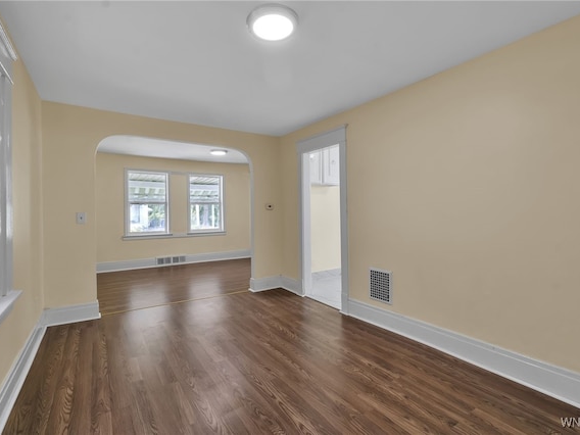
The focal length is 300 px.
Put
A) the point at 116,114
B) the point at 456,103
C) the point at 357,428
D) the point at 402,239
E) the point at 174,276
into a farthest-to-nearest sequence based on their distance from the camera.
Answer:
the point at 174,276 → the point at 116,114 → the point at 402,239 → the point at 456,103 → the point at 357,428

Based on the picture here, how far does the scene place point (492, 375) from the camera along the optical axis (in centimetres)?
220

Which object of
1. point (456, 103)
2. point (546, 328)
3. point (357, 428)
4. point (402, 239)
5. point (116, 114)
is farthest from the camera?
point (116, 114)

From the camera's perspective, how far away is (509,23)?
76.5 inches

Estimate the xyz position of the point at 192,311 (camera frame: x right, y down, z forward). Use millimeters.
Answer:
(-1207, 1171, 3717)

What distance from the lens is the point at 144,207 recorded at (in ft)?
22.5

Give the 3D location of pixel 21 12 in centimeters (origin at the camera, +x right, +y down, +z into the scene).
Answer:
(-163, -125, 184)

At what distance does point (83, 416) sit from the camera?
72.4 inches

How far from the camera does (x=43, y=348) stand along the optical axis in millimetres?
2749

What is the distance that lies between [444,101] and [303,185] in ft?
7.22

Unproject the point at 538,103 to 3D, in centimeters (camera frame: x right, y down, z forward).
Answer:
(172, -79, 203)

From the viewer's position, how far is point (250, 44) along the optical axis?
2.16 m

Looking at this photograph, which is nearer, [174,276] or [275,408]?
[275,408]

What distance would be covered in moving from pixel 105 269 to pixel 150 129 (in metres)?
3.93

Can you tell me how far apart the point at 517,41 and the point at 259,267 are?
3.92m

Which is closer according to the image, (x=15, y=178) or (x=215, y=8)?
(x=215, y=8)

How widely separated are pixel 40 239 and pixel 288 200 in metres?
3.06

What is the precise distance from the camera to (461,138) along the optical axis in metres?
2.48

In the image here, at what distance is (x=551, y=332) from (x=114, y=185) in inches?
285

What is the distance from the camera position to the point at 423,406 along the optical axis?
186 cm

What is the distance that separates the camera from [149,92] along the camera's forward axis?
3.01 m

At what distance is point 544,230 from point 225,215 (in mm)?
6735

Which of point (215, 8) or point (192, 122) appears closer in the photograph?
point (215, 8)
